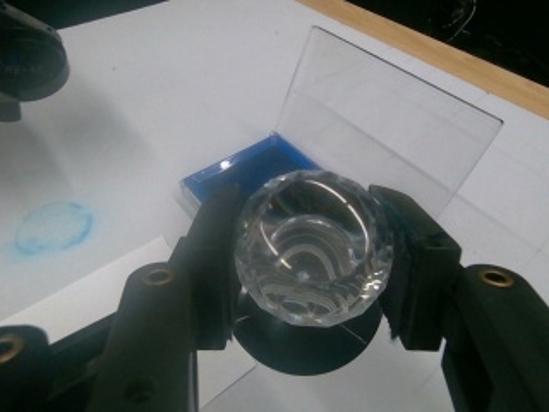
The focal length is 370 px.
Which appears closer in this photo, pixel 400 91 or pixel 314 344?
pixel 314 344

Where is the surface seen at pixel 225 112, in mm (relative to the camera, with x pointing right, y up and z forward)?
(-44, 85, 337)

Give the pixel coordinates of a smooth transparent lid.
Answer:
(392,129)

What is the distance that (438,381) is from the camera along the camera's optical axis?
188 mm

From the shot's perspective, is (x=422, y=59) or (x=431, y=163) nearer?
(x=431, y=163)

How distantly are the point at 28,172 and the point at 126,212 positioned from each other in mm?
93

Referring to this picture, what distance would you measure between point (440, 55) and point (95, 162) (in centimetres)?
40.8

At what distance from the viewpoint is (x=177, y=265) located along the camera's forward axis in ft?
0.25

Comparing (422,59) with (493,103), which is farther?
(422,59)

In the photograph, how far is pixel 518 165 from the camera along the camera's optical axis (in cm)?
29.7

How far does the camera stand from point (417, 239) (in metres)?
0.08

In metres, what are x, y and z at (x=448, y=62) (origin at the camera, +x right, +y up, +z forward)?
(0.208, 0.171, 0.443)

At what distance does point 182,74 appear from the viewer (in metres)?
0.38

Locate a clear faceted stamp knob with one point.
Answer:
[309,249]

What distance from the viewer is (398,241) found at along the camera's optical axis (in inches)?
3.33

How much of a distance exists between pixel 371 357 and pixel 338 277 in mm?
133

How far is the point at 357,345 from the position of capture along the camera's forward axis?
0.09 meters

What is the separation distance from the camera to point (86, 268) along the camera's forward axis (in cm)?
22.7

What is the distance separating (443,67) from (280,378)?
400 mm
